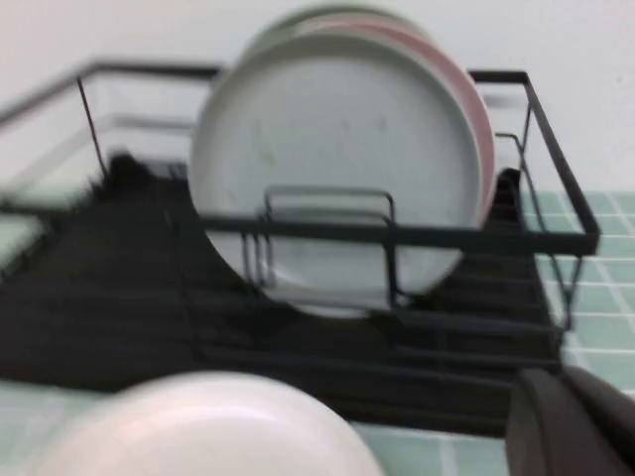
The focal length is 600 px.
measured depth of the rack seen at <120, 298> ... 41.1 centimetres
relative depth the spot at pixel <222, 359> wrt the spot at pixel <361, 452> ... 6.6 centimetres
the spot at pixel <249, 159> distance from lens ... 40.1 centimetres
the spot at pixel <406, 34> z distance from camera ... 34.1 centimetres
the spot at pixel <595, 296> vs the spot at pixel <617, 164> farther ... the spot at pixel <617, 164>
the spot at pixel <584, 168> observed depth ... 52.8 centimetres
distance from the spot at pixel <617, 164> to the rack seen at <120, 298> ... 42.4 centimetres
point-to-point distance the spot at pixel <249, 159>–the spot at pixel <361, 452> ... 20.6 centimetres
